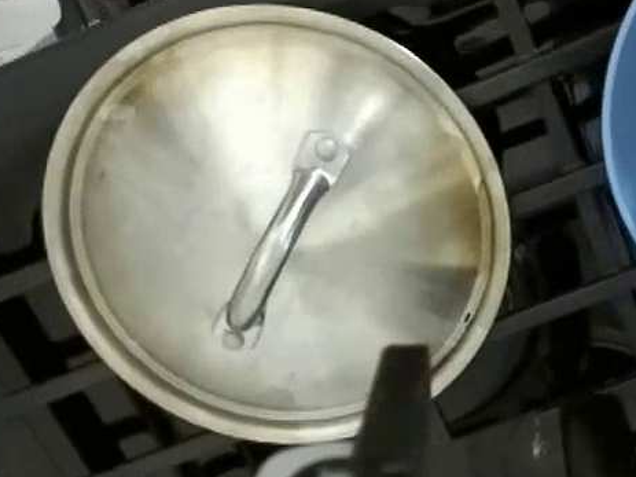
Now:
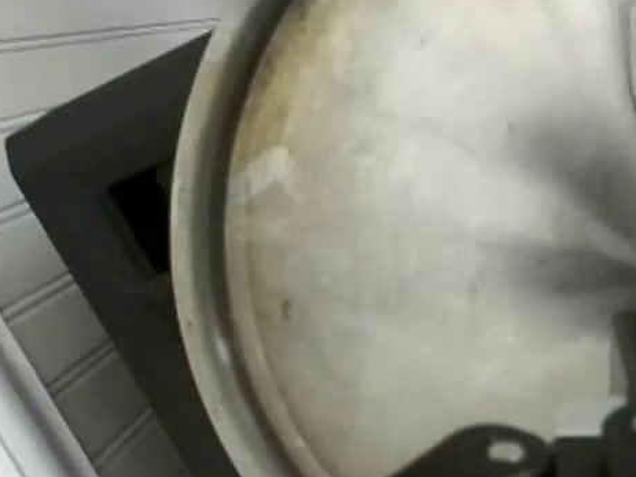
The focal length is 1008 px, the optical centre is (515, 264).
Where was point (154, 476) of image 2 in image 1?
out of view
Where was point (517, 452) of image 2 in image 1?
on the gripper
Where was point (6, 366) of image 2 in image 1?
out of view
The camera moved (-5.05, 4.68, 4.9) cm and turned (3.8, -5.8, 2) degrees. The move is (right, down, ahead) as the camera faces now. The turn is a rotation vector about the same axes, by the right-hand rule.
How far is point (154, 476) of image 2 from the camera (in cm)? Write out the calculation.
Match in image 1: out of view, so can't triangulate
Depth ≈ 56.0 cm
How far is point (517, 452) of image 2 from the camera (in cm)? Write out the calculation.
Match in image 1: it moves with the camera, so can't triangulate
Depth ≈ 11.9 cm
